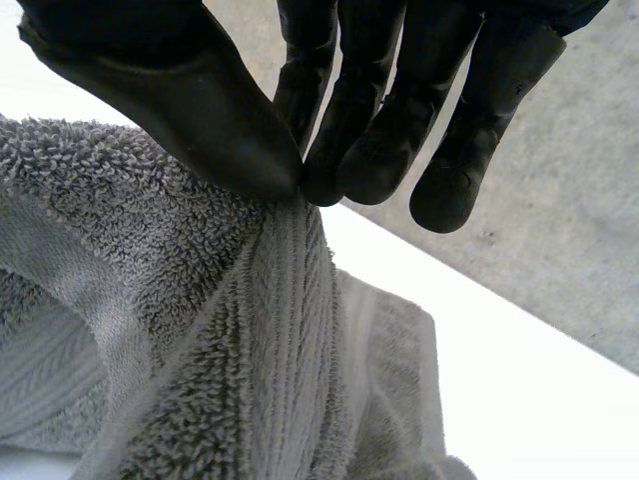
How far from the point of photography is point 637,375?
526 millimetres

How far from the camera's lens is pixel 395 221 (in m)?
0.669

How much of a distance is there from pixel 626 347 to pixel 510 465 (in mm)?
375

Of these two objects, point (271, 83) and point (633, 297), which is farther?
point (271, 83)

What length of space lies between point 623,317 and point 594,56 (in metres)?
0.344

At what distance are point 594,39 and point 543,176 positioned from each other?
0.578 feet

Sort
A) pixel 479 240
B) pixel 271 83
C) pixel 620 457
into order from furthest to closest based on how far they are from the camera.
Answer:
1. pixel 271 83
2. pixel 479 240
3. pixel 620 457

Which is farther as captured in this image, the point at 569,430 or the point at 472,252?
the point at 472,252

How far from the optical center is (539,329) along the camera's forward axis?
1.763 feet

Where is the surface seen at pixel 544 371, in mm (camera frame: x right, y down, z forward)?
(256, 151, 437)

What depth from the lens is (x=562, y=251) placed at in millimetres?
550

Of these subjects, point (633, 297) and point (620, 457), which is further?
point (633, 297)

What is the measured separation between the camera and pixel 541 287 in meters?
0.571

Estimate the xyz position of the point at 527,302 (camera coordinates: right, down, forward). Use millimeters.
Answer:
(316, 98, 584)

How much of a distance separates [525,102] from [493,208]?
153 mm

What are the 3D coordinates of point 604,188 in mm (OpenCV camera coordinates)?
(380, -63, 512)

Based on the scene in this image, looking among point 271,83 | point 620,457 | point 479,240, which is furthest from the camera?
point 271,83

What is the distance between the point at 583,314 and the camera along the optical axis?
1.802ft

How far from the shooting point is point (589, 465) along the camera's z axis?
0.315 m

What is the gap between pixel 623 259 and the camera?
1.689 feet

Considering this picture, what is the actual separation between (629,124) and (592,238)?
150mm

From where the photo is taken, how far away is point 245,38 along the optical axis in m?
0.762

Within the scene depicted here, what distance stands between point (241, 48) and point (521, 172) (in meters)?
0.564
